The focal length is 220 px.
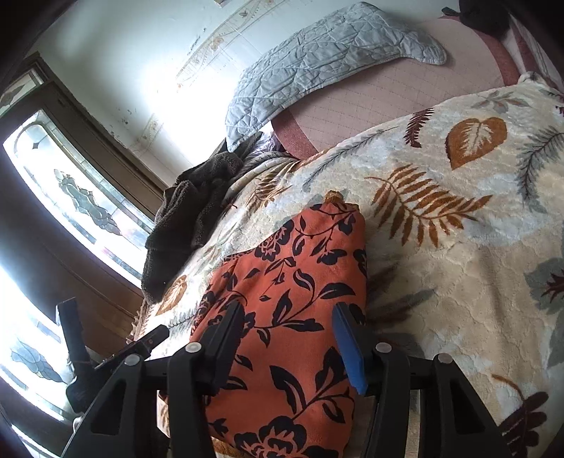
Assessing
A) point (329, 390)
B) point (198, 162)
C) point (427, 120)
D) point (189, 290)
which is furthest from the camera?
point (198, 162)

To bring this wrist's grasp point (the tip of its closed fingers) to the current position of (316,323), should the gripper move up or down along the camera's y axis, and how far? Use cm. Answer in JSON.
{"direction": "down", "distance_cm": 2.4}

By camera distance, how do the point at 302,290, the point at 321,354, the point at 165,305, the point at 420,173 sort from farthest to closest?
the point at 165,305 > the point at 420,173 > the point at 302,290 > the point at 321,354

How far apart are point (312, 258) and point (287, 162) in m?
0.462

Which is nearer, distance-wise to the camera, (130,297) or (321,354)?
(321,354)

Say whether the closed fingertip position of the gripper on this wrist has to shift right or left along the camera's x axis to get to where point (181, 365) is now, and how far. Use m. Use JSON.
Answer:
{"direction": "left", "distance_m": 0.039}

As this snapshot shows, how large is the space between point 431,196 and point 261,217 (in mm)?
346

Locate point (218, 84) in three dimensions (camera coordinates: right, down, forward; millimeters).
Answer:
(-290, -705, 699)

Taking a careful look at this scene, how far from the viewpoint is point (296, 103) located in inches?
19.08

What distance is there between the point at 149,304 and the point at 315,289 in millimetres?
594

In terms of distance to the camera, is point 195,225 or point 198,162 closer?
point 195,225

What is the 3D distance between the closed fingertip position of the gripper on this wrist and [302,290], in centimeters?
7.4

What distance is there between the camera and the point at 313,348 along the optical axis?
0.149 metres

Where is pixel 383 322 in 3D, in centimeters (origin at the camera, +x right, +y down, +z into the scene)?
(8.9, 6.8, 17.7)

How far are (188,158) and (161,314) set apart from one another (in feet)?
3.001

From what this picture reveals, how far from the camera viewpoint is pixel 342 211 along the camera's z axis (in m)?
0.229

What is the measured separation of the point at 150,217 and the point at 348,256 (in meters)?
1.213

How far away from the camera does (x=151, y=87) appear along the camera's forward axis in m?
0.709

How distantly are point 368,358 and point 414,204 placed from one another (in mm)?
229

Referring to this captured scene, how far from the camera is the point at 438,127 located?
276 millimetres

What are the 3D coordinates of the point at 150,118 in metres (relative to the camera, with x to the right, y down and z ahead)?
(-0.750, -0.719, 0.862)

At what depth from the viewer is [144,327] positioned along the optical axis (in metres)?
0.521

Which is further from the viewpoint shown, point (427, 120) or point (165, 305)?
point (165, 305)

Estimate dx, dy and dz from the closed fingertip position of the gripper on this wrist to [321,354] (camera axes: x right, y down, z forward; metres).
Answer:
(0.024, 0.041, 0.014)

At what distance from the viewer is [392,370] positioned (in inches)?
2.22

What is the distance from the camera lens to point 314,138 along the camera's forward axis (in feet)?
1.770

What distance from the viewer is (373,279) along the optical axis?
213 mm
